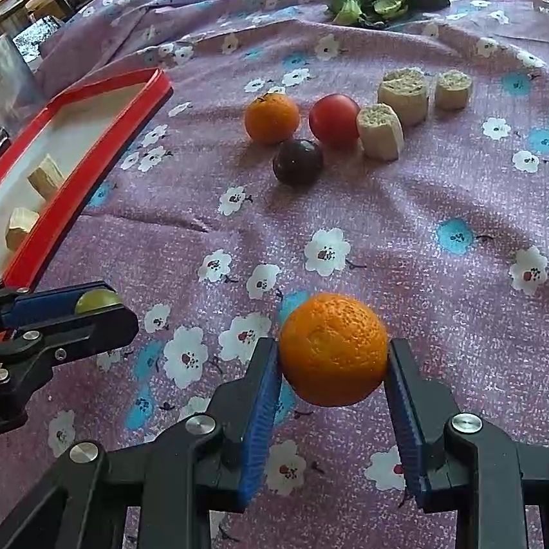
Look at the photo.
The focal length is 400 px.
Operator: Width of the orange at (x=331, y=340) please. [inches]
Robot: I'd put it at 1.2 inches.
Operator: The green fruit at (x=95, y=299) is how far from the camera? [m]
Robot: 0.156 metres from the camera.
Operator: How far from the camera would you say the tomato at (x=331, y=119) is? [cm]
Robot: Its depth is about 22.1 centimetres.
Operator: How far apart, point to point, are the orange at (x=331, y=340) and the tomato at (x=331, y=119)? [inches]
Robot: My estimate is 5.9 inches.
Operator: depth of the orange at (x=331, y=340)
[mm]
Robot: Maybe 108 millimetres.
